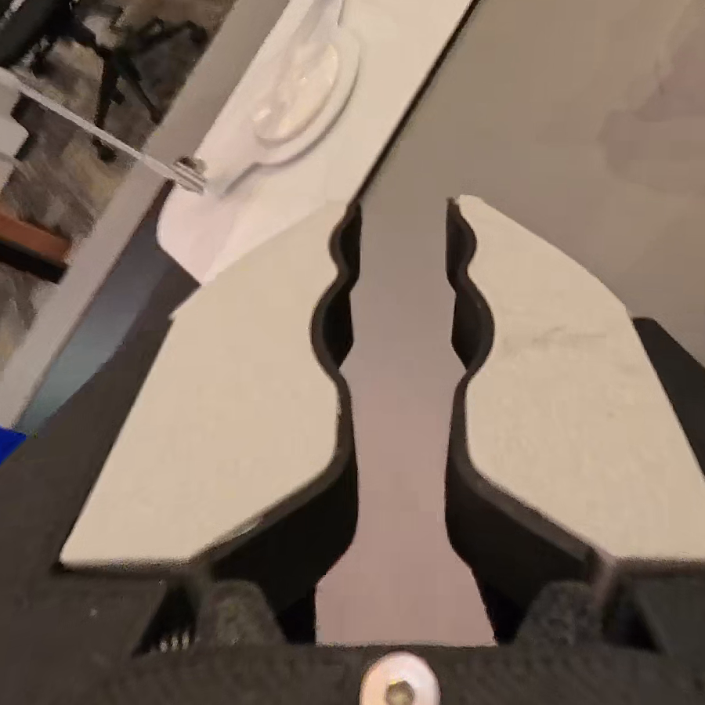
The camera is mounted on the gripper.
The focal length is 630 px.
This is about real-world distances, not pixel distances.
distance point [678, 439] to point [684, 286]: 11 cm
measured depth of point [460, 684]: 5 cm
measured distance point [390, 120] to point [265, 574]: 24 cm
point [140, 590] ↔ point [421, 562] distance: 15 cm
point [678, 439] camera distance: 7 cm
more distant: point [421, 562] or point [390, 120]: Point [390, 120]
camera-to-point [140, 590] distance: 7 cm
